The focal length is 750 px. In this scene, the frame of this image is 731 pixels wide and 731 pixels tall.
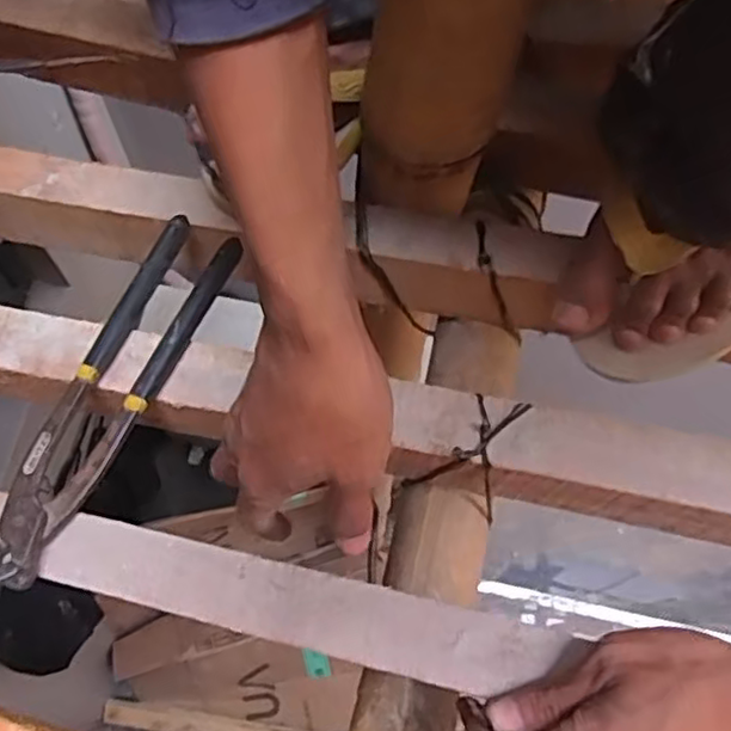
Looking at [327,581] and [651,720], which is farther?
[327,581]

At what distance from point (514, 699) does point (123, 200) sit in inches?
13.68

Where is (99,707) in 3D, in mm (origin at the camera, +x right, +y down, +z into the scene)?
(-732, 942, 1999)

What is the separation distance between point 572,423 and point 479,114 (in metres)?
0.162

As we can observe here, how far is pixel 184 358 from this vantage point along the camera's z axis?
39.9 centimetres

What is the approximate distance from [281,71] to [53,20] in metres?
0.354

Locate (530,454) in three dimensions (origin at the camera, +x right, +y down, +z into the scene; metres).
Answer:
(0.081, 0.044, 0.387)

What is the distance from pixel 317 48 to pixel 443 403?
0.204m

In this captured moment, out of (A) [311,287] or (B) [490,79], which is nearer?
(A) [311,287]

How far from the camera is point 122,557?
1.179 ft

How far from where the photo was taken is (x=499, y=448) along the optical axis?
38.8 cm

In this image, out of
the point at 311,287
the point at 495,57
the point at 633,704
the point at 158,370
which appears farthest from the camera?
the point at 158,370

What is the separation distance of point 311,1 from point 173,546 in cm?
24.7

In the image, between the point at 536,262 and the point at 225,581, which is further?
the point at 536,262

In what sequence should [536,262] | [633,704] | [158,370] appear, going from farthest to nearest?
[536,262] → [158,370] → [633,704]

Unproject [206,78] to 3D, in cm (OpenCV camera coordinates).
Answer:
(-5.2, -9.2, 23.9)

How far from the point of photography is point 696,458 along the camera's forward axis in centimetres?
39.4

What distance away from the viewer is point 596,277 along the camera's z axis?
416mm

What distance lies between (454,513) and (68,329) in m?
0.241

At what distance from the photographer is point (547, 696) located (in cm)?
32.5

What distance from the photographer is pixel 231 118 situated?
0.799 feet

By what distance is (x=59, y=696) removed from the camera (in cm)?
194.1

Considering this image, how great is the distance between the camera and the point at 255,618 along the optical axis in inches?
13.84
